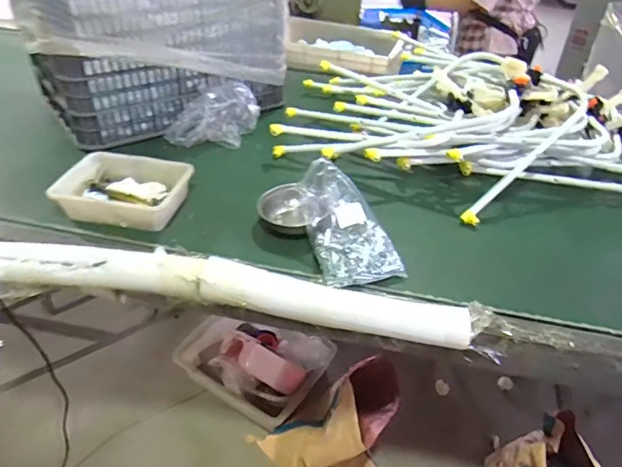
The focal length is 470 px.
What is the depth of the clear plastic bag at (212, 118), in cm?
127.1
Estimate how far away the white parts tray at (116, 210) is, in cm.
100.0
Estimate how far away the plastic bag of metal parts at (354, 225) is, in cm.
94.1
